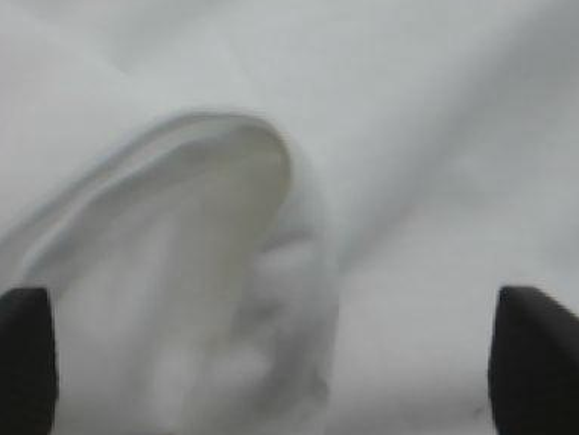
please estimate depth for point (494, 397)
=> 4.8 inches.
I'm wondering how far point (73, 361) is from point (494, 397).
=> 3.8 inches.
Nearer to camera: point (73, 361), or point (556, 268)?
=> Point (73, 361).
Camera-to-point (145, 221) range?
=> 7.3 inches.
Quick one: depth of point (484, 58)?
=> 7.7 inches.
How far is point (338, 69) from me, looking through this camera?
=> 7.4 inches.
